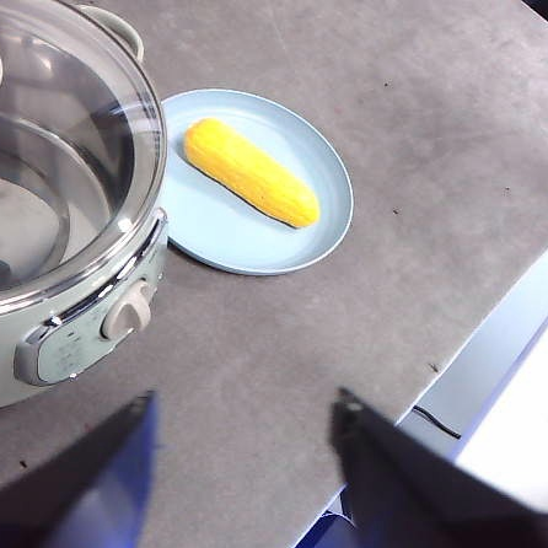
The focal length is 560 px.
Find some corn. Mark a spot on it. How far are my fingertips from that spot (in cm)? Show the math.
Where the fingertips would meet: pixel (244, 408), depth: about 13.3 cm
Corn: pixel (218, 150), depth: about 46.5 cm
Forward = object depth - fingertip depth = 46.5 - 13.3 = 33.2 cm
Right of the fingertips: about -2.3 cm
Down from the fingertips: about -14.8 cm
Total distance = sqrt(forward^2 + right^2 + down^2) = sqrt(33.2^2 + (-2.3)^2 + (-14.8)^2) = 36.4 cm
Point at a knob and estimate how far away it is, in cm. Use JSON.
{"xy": [128, 316], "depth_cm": 31.7}
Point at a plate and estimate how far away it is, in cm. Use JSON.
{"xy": [220, 230], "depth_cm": 46.2}
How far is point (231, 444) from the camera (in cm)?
38.3
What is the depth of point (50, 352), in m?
0.291
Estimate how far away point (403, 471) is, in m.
0.091
